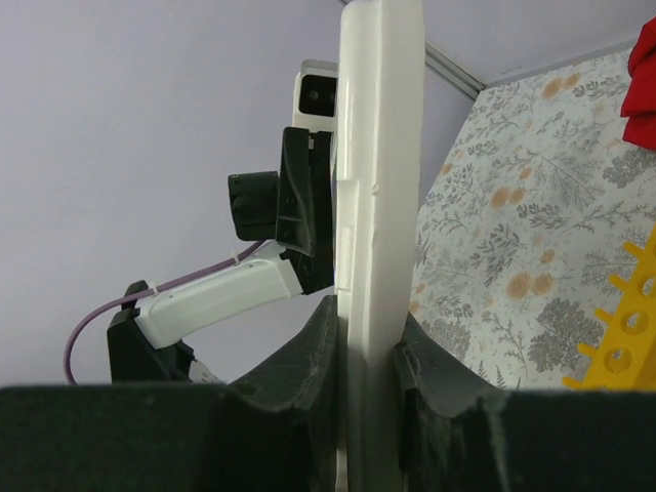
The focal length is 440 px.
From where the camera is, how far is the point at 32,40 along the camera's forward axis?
2.502 ft

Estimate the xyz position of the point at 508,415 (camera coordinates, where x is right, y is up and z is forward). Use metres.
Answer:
(0.013, -0.012, 0.031)

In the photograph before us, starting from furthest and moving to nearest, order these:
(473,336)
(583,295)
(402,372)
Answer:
1. (473,336)
2. (583,295)
3. (402,372)

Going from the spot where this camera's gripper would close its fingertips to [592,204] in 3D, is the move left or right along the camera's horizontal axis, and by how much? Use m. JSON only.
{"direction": "right", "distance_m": 0.313}

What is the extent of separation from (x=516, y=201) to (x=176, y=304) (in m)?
0.49

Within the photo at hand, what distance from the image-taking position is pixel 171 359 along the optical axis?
542mm

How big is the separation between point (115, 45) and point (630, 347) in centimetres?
86.7

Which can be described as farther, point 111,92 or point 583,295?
point 111,92

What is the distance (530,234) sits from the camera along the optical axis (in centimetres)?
59.4

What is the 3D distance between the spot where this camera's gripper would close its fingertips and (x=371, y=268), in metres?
0.05

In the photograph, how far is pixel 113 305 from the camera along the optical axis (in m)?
0.55

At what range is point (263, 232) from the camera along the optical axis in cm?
47.6

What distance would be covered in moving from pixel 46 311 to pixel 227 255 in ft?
1.05

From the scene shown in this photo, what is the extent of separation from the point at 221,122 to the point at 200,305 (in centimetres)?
45.4

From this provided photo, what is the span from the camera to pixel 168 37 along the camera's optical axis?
0.81 m

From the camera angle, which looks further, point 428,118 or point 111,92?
point 428,118

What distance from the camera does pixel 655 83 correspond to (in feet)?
1.46

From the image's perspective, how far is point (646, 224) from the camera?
1.439 feet

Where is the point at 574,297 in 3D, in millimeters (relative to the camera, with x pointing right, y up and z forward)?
(284, -60, 483)

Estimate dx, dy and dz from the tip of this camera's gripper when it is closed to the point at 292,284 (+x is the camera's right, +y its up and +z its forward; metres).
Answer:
(-0.052, -0.023, 0.357)

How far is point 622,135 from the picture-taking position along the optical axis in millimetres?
521

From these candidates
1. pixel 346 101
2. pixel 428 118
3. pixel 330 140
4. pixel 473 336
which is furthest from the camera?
pixel 428 118

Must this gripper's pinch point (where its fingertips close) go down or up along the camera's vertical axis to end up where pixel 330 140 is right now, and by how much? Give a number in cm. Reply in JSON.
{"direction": "up", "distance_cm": 11.3}

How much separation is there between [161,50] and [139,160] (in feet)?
0.64

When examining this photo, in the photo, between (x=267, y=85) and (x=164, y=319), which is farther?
(x=267, y=85)

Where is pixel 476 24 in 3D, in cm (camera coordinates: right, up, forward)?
(25.8, 38.7, 75.0)

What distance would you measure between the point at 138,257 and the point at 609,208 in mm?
768
